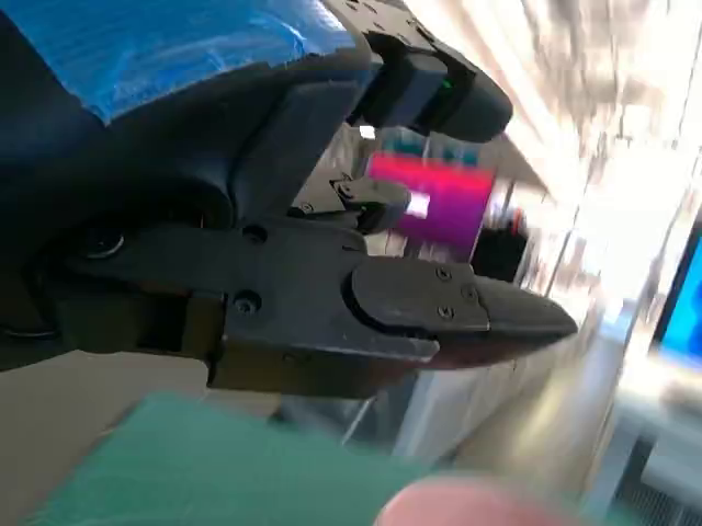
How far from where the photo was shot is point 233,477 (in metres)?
0.362

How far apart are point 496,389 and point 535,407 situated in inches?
21.62

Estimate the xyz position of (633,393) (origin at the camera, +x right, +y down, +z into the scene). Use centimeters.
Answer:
(62.1, 28.1, 93.1)

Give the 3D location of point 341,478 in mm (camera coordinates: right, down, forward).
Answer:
(-7, 201, 405)

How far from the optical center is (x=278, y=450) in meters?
0.418

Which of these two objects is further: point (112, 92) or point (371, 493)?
point (371, 493)

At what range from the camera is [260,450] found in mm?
410

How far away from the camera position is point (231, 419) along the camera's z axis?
0.449 meters

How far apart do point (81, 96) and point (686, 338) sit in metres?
1.229

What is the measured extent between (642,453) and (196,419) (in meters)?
0.942

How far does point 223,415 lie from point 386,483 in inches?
7.13

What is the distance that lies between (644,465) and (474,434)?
1275mm

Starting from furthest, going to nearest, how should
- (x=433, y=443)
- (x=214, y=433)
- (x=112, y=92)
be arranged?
(x=433, y=443)
(x=214, y=433)
(x=112, y=92)

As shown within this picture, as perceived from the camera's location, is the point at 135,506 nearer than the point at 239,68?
No

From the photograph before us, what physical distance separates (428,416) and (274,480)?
125.3cm

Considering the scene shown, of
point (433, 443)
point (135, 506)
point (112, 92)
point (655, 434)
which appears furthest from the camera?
point (433, 443)

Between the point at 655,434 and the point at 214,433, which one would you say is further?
the point at 655,434

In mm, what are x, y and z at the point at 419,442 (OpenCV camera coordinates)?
(248, 625, 1516)

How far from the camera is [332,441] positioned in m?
0.467

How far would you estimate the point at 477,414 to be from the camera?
210.2 cm

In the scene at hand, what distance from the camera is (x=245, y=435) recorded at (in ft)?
1.400

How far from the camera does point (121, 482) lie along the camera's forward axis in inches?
12.54

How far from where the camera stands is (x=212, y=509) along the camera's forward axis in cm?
32.0
